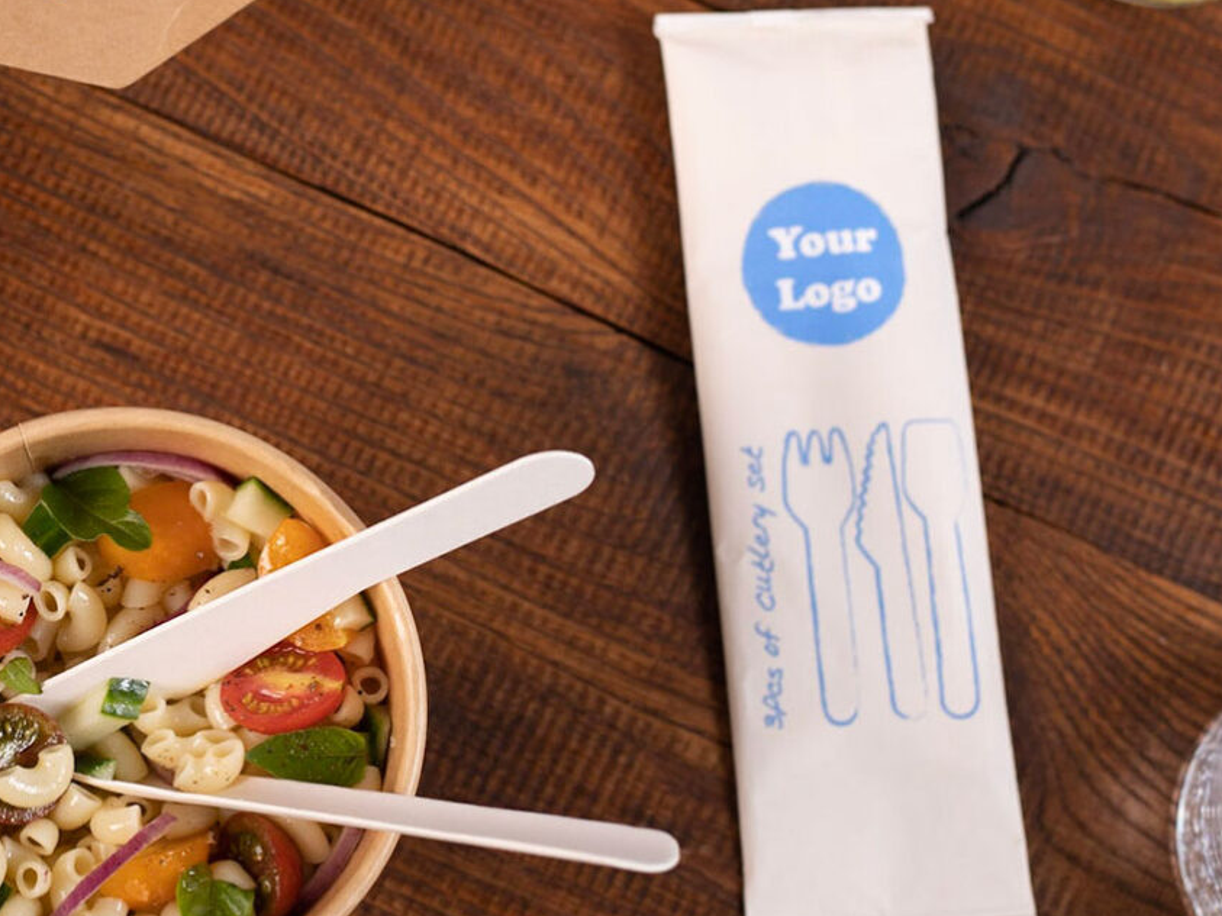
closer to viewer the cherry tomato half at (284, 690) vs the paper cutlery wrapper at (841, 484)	The cherry tomato half
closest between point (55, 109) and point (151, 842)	Point (151, 842)
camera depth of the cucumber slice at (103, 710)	17.9 in
